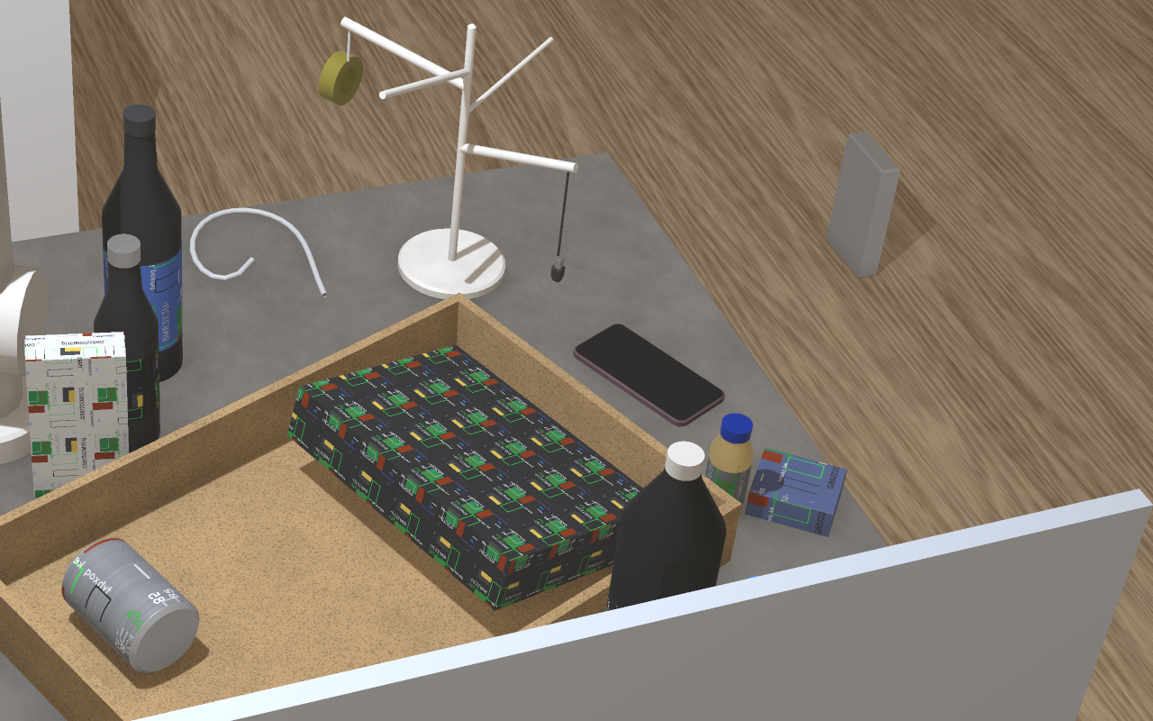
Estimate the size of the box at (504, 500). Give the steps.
Physical size ≈ 31.4 cm
Edge pixels: (341, 375), (596, 571)
Apparent size = √((596 − 341)² + (571 − 375)²) = 322 px
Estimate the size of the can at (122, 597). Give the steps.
Physical size ≈ 12.7 cm
Edge pixels: (78, 554), (182, 655)
Apparent size = √((182 − 78)² + (655 − 554)²) = 145 px
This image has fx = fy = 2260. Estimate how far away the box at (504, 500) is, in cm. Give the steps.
Distance from the camera = focal length × physical size ÷ apparent size = 2260 × 31.4 ÷ 322 = 220.4 cm
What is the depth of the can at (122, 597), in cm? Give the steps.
Distance from the camera = focal length × physical size ÷ apparent size = 2260 × 12.7 ÷ 145 = 197.9 cm
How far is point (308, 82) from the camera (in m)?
4.256
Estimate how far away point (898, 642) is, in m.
1.790
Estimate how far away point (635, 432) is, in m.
2.188
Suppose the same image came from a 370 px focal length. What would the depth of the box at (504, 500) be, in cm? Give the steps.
Distance from the camera = focal length × physical size ÷ apparent size = 370 × 31.4 ÷ 322 = 36.1 cm
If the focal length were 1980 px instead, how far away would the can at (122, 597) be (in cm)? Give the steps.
Distance from the camera = focal length × physical size ÷ apparent size = 1980 × 12.7 ÷ 145 = 173.4 cm
